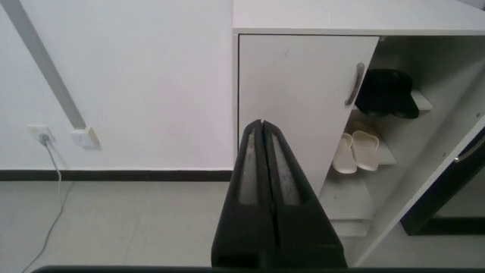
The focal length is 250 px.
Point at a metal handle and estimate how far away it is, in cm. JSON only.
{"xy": [361, 67], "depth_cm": 52.8}
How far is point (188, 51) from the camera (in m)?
0.831
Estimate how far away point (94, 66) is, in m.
0.861
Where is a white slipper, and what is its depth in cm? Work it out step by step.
Position in the image: (366, 140)
Opposite edges: (352, 146), (377, 147)
Size in pixels = √((377 - 352)² + (147 - 146)²) = 25 px
Actual size ≈ 8.9 cm
Distance from the camera = focal length · actual size / size in pixels = 250 · 8.9 / 25 = 89.0 cm
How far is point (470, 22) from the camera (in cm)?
51.6
